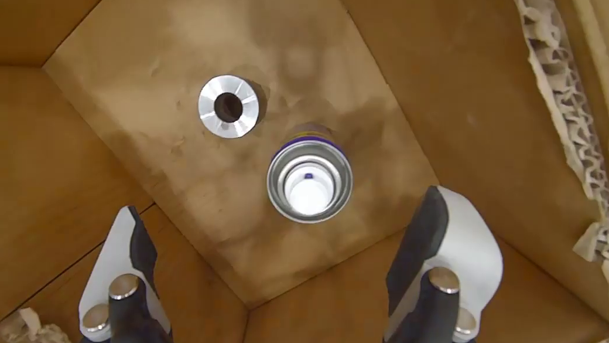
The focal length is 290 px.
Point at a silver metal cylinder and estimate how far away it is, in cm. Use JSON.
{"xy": [226, 103], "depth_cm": 18.5}
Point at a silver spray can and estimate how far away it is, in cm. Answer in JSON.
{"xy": [310, 176], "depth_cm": 13.5}
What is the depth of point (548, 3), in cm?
6.4
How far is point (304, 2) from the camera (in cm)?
19.9
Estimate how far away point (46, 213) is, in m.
0.17
